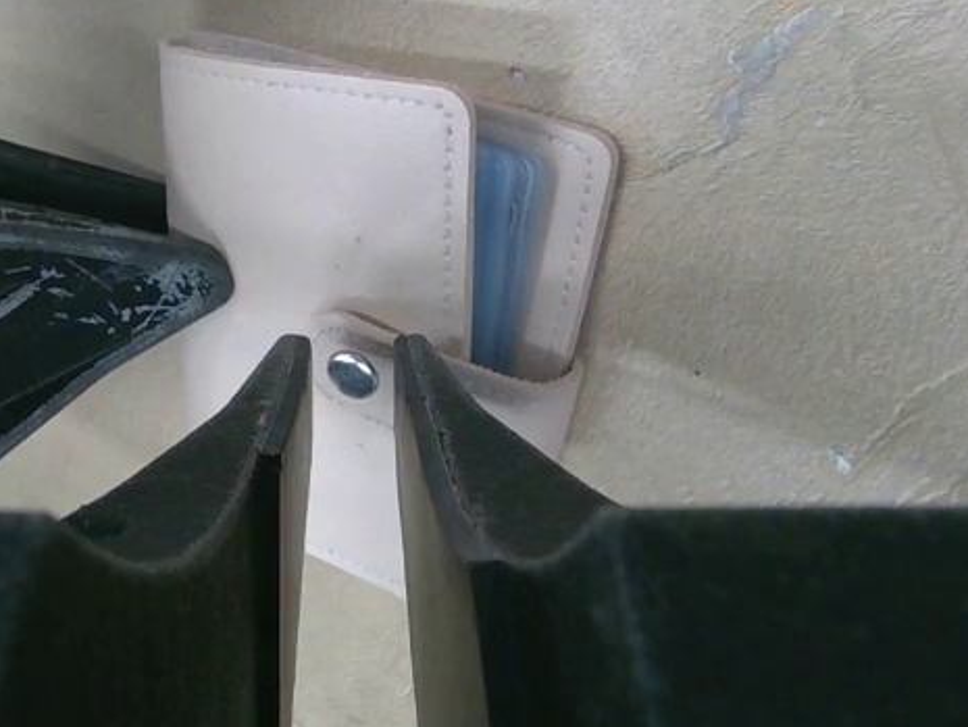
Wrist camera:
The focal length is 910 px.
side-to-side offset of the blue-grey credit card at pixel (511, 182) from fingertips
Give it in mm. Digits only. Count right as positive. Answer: 26
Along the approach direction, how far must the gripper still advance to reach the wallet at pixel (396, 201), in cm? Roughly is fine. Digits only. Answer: 2
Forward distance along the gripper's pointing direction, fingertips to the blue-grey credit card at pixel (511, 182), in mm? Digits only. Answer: 20
